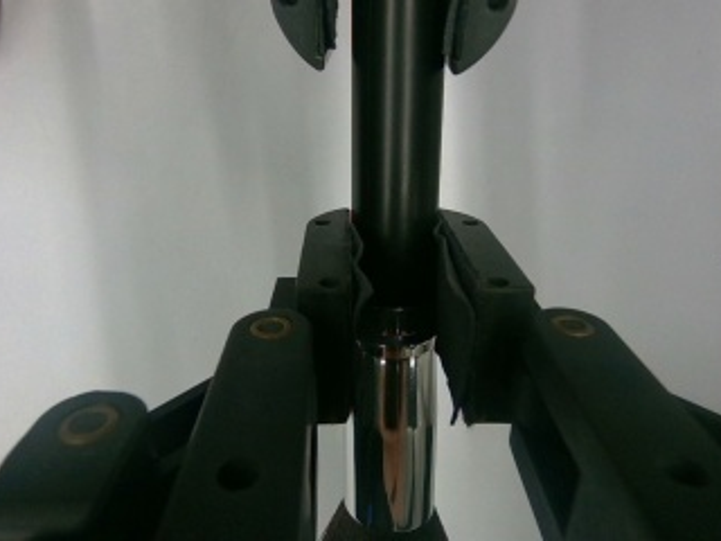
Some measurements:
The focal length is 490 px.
> what is distance of the spot at <52, 57> to the camera
(Unit: centimetres) Answer in a sentence.
I'd estimate 19.1 cm.
> Find the depth of the spot at <688, 41>. (Unit: centimetres) Tell me briefly.
Looks like 18.6 cm.
> Looking at this photo, what's the depth of the spot at <257, 258>? (Unit: centimetres) Answer in a sentence.
I'd estimate 19.9 cm.
> How much farther than the spot at <420, 460> is the spot at <604, 307> from the camera? (Unit: centimetres) Answer in a sentence.
The spot at <604, 307> is farther by 10.6 cm.
> What depth does the camera see the spot at <508, 305> at? (Unit: centimetres) Tell me briefly.
Roughly 7.5 cm.
> What's the 3D distance the spot at <244, 197> to the spot at <688, 41>? (Unit: centimetres) Answer in a sentence.
The distance is about 18.1 cm.
> Check: the spot at <244, 197> nearer than 10 cm to camera? (yes/no)
No
